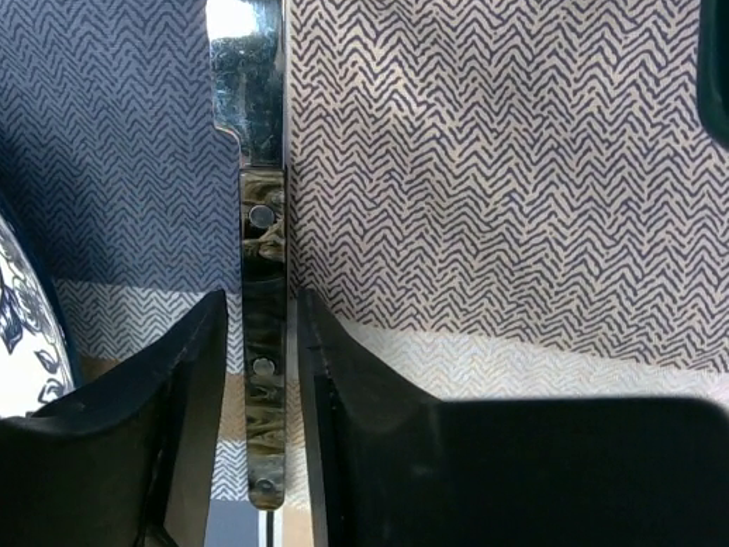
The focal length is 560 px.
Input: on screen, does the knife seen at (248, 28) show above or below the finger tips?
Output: Above.
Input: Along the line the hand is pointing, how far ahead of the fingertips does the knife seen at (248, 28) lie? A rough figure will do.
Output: Approx. 3 centimetres.
